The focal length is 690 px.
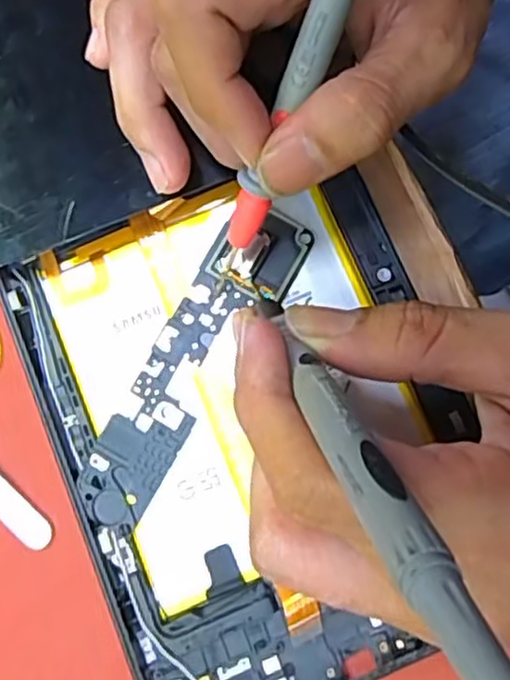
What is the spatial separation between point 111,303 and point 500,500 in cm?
13.9

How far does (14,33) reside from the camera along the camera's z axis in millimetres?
231

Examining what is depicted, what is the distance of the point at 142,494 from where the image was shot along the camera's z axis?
0.736 feet

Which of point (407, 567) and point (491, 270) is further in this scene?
point (491, 270)

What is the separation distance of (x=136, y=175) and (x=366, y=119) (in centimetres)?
8.3

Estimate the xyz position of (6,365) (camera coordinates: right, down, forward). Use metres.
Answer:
(-0.081, 0.007, 0.234)

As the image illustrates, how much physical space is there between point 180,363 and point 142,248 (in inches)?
1.58

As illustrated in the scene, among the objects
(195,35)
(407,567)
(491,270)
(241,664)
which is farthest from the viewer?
(491,270)

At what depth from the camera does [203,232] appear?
8.97 inches

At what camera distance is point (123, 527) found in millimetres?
224

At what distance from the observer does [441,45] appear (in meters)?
0.173

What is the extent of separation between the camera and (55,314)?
229 mm

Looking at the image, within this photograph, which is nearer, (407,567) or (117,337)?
(407,567)

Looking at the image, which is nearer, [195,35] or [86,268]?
[195,35]

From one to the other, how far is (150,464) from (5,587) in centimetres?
5.9

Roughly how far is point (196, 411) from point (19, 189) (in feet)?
0.297

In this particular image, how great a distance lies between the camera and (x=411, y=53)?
171 millimetres

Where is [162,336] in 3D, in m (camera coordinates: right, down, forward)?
(-0.029, -0.002, 0.226)

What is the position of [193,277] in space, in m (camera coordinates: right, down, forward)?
(-0.020, -0.021, 0.226)

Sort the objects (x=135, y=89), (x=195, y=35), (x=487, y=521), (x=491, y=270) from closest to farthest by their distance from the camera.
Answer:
(x=487, y=521) < (x=195, y=35) < (x=135, y=89) < (x=491, y=270)

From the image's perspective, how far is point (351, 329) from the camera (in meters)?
0.168

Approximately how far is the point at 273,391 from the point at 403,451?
0.031 meters

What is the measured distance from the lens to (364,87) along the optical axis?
16.6 centimetres
